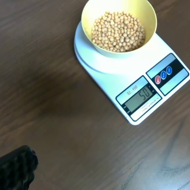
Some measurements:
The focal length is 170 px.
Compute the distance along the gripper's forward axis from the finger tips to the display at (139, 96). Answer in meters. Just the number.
0.203
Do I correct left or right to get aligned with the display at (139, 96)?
right
